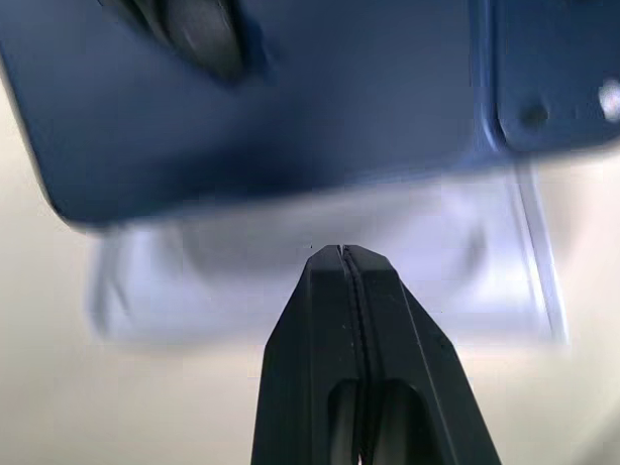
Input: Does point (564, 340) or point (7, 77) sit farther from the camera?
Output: point (564, 340)
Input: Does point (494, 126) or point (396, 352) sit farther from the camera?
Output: point (494, 126)
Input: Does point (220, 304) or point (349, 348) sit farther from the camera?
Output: point (220, 304)
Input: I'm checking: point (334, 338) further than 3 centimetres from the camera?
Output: yes
